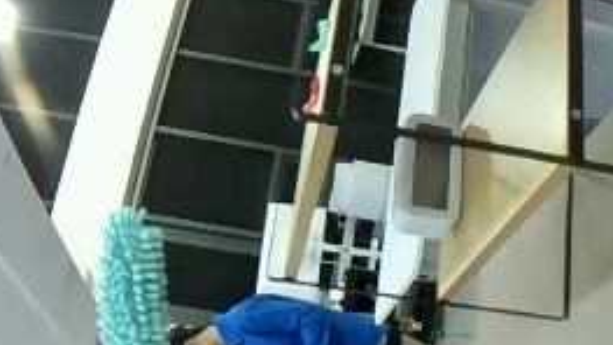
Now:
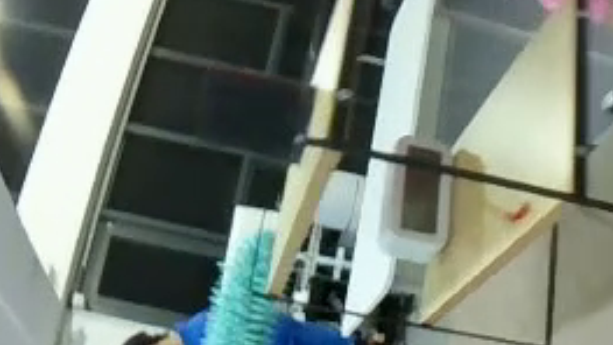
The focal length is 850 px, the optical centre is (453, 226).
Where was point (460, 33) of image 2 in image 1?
[478, 18]
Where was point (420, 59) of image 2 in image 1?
[439, 45]
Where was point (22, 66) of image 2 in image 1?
[48, 74]
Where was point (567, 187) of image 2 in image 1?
[564, 150]
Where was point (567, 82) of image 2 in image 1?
[563, 47]
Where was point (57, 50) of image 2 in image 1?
[82, 57]
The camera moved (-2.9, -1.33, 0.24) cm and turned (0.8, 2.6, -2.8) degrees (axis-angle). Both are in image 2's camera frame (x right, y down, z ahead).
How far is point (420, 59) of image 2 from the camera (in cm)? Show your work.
Same point in image 1: (439, 45)
Lens distortion: small
Corrected for the turn = (439, 45) rotated by (-0.8, -2.6, 2.8) degrees = (409, 56)
Parallax in x = 409 - 420 = -11 px
Pixels from centre = 409 - 453 = -44 px
Depth = (focal length * move right - pixels from centre * move ahead) / parallax = (850 * (-2.9) - (-44) * 0.24) / (-11) = (-2465 - (-10.56)) / (-11) = -2454.44 / (-11) = 223.1 cm
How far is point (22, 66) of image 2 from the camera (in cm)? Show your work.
Same point in image 1: (48, 74)
Lens distortion: too large to triangulate
Depth ~ 474.6 cm
